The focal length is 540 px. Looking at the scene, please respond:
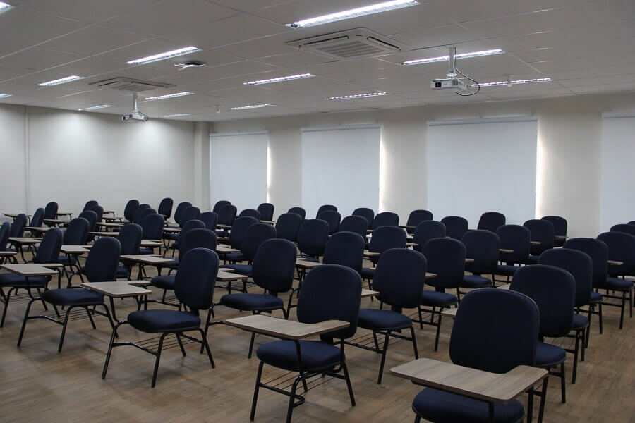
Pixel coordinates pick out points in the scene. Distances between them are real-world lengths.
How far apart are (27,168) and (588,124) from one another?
12.1 m

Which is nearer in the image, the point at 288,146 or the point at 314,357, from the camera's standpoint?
the point at 314,357

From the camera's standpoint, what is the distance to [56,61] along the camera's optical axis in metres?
7.60

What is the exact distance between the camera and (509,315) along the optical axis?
3.10 metres

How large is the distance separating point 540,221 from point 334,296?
5831mm

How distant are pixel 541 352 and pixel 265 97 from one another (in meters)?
8.09

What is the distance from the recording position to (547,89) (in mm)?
9227

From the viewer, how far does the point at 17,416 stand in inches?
151

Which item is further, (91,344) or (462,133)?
(462,133)

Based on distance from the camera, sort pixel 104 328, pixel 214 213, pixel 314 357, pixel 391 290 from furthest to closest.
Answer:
pixel 214 213
pixel 104 328
pixel 391 290
pixel 314 357

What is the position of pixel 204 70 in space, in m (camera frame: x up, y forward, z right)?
(2.08, 8.05, -1.67)

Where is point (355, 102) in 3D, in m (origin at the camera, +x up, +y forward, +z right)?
(2.26, 11.28, 0.80)

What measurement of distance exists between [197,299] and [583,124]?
8285 millimetres

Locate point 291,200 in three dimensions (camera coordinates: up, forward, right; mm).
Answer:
(286, 14234, -673)

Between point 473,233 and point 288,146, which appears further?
point 288,146

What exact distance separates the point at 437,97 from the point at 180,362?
7.35 metres

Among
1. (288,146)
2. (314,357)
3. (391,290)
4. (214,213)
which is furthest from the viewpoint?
(288,146)

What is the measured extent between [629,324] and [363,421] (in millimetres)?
4498

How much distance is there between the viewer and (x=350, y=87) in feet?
30.6

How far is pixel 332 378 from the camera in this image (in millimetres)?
4680

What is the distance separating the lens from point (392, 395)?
434cm

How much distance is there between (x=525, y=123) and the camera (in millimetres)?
10539

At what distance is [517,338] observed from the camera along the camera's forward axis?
120 inches
